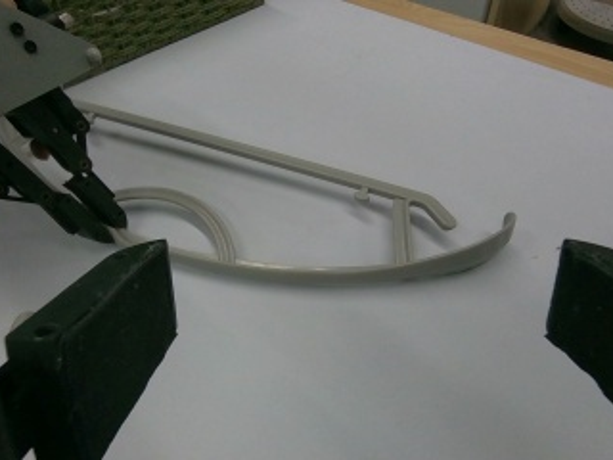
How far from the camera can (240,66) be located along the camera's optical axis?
0.41 metres

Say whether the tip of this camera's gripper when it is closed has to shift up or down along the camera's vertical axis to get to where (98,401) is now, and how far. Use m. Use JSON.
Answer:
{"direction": "down", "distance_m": 0.020}

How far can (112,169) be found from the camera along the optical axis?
1.039ft

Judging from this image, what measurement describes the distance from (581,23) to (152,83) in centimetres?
170.6

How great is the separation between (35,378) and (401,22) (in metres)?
0.49

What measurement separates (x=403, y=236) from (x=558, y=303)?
16.6cm

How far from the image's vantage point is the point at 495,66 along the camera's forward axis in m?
0.38

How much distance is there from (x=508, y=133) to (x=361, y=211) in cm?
14.5

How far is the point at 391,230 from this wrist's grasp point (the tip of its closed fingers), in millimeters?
155

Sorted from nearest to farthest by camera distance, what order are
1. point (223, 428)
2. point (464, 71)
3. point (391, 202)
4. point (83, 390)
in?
point (83, 390) < point (223, 428) < point (391, 202) < point (464, 71)

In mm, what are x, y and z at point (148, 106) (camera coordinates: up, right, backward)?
(108, -138, -369)

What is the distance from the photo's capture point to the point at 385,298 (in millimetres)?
230

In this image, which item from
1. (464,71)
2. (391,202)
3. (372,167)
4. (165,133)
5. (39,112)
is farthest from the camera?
(464,71)

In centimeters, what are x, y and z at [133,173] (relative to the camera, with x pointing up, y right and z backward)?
(4.2, -12.8, -31.2)

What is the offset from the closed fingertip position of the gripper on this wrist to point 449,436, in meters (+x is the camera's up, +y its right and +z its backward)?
(-0.085, 0.050, -0.069)

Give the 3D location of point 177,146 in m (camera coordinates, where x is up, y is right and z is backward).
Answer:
(0.065, -0.101, -0.330)

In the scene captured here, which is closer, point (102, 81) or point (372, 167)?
point (372, 167)

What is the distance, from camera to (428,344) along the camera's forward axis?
0.692 feet

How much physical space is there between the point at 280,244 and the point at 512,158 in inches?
7.23

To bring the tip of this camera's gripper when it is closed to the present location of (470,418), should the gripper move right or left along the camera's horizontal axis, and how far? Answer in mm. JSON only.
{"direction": "right", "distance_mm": 61}

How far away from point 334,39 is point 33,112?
0.30m

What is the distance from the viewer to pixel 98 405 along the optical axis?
66mm

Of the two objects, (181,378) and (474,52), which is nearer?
(181,378)

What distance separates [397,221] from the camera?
0.26 m

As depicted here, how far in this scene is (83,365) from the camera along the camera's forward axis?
0.206 feet

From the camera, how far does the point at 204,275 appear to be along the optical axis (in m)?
0.25

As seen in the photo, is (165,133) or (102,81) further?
(102,81)
